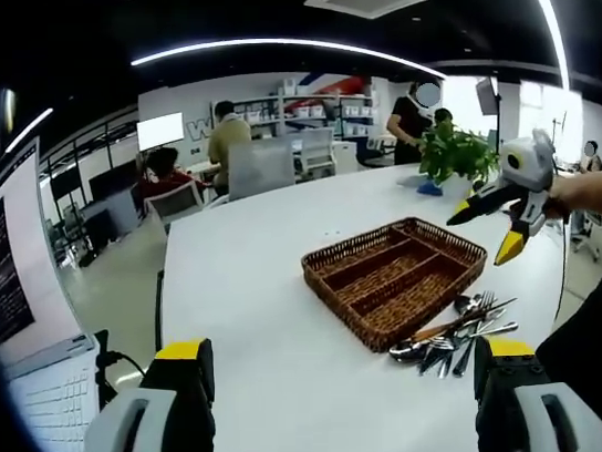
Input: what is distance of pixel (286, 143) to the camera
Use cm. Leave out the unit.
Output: 154.4
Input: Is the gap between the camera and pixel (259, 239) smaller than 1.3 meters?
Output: yep
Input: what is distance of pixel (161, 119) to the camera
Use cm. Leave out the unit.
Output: 249.9
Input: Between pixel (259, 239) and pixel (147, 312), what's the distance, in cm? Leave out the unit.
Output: 167.8
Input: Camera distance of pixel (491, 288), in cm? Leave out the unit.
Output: 35.6
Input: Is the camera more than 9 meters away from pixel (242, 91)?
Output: nope
